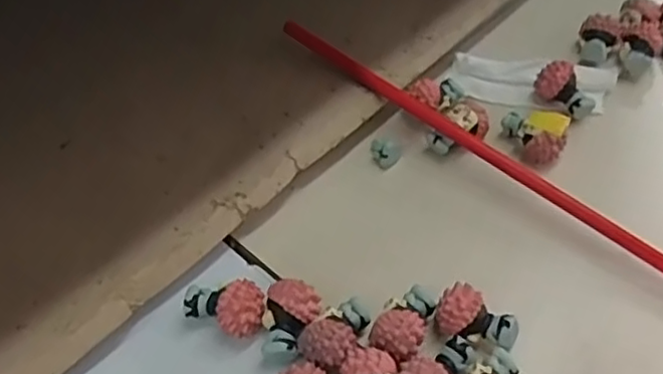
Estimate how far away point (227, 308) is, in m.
0.234
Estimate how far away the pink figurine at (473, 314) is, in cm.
24.0
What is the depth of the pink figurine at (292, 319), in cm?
23.8
